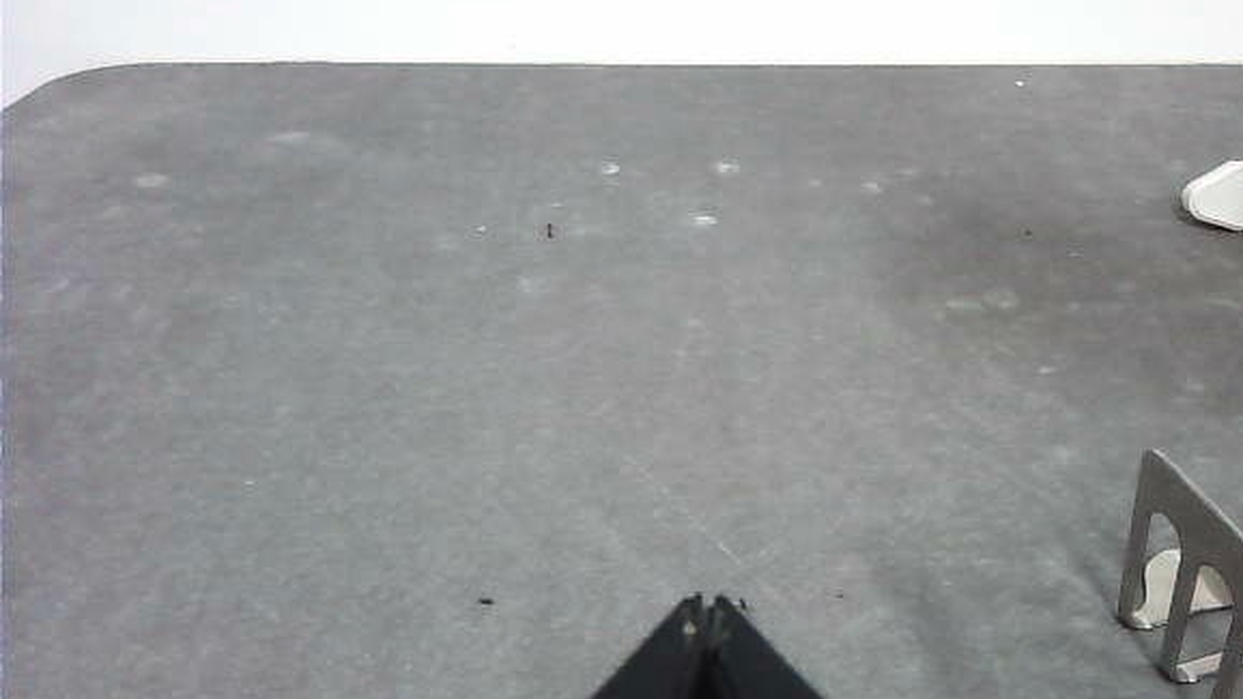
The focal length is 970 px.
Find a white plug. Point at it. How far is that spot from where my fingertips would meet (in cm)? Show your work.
Where the fingertips would meet: at (712, 666), depth: about 12.3 cm
White plug: at (1231, 194), depth: about 48.7 cm
Forward = object depth - fingertip depth = 48.7 - 12.3 = 36.4 cm
Right of the fingertips: about 26.0 cm
Down from the fingertips: about -14.7 cm
Total distance = sqrt(forward^2 + right^2 + down^2) = sqrt(36.4^2 + 26.0^2 + (-14.7)^2) = 47.1 cm
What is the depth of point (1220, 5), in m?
0.715
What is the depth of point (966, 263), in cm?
45.3
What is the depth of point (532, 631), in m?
0.266
